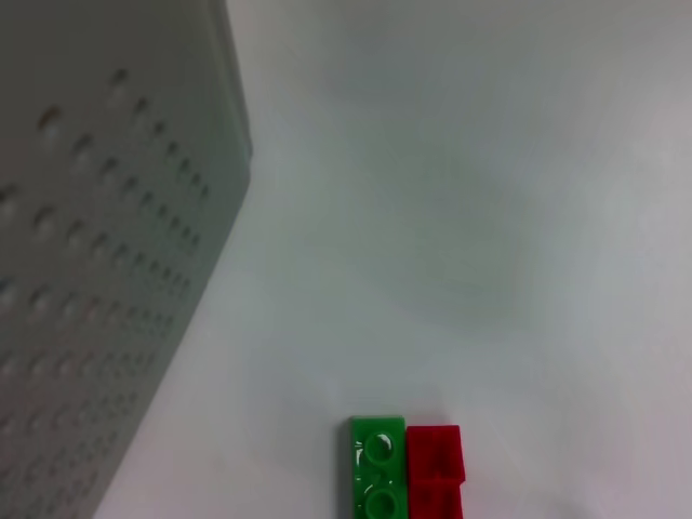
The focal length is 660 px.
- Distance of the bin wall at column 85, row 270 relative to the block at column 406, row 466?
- 11.5 cm
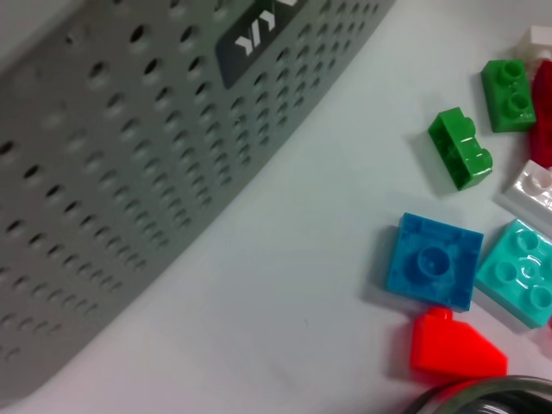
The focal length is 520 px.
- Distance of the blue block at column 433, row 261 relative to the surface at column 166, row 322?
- 10.5 cm
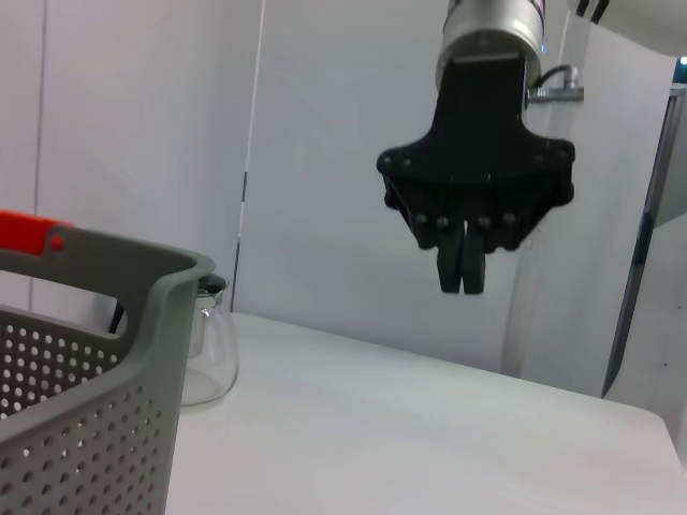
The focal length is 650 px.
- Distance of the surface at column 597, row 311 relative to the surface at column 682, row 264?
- 70.9 cm
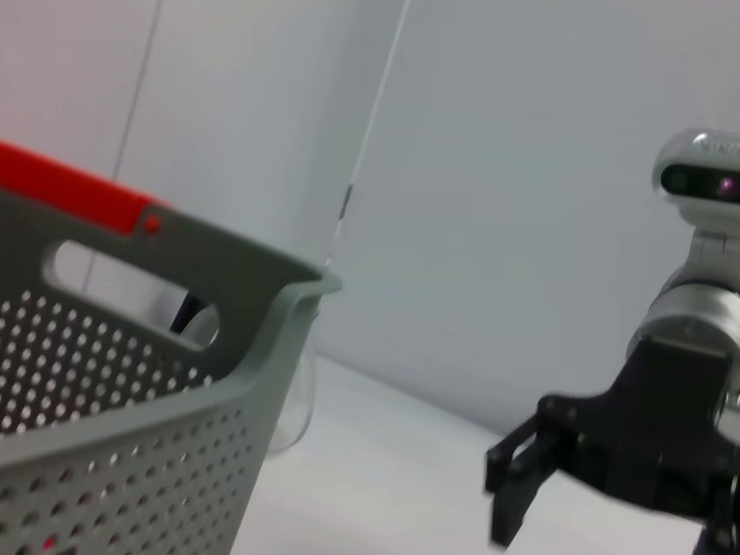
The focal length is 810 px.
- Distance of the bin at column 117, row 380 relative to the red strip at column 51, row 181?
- 11.2 cm
